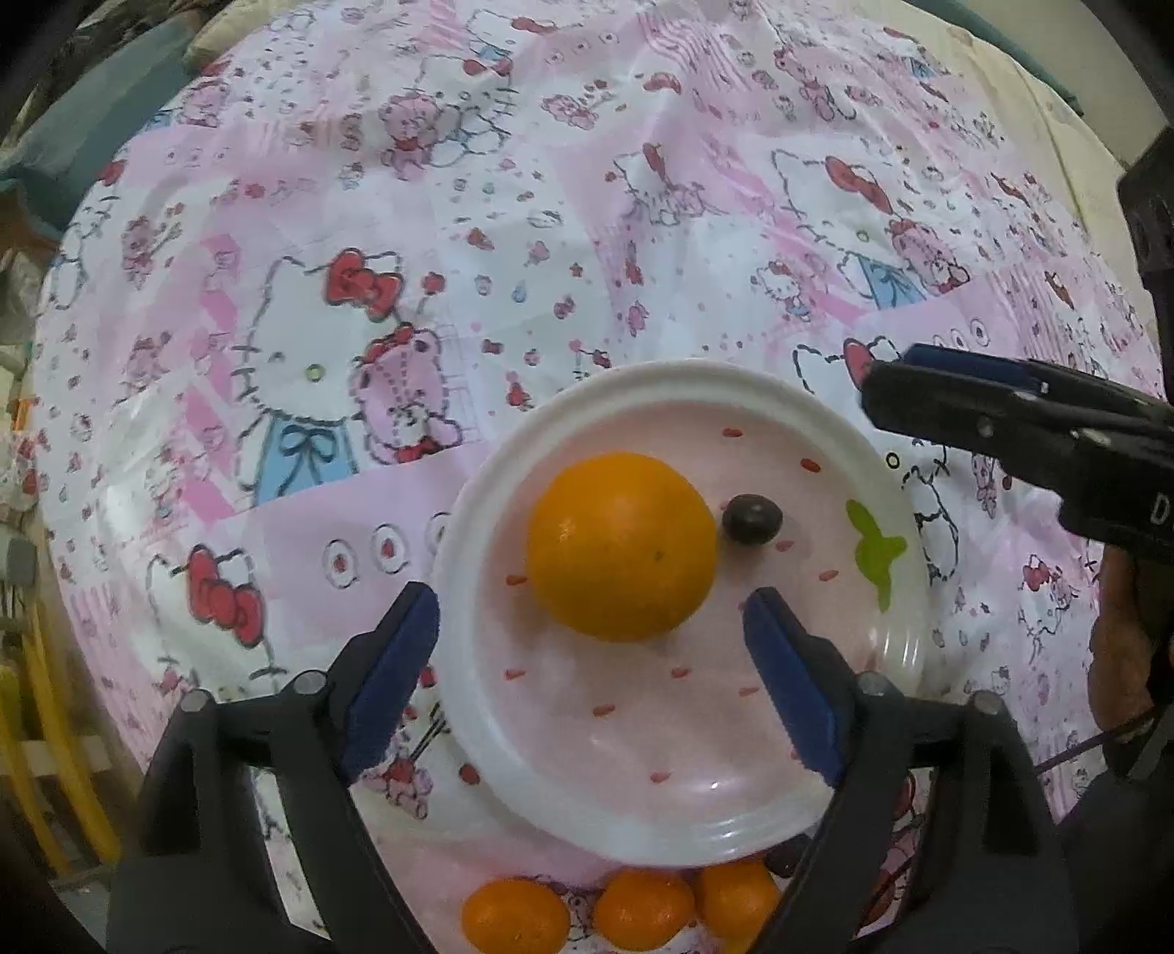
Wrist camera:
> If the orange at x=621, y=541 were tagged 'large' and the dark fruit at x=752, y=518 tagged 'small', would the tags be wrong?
no
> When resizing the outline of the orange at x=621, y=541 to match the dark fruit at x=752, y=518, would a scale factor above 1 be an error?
yes
